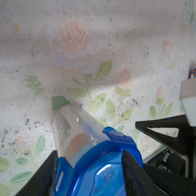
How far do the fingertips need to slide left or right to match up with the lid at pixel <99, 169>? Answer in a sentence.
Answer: It comes to 0.7 cm to the right.
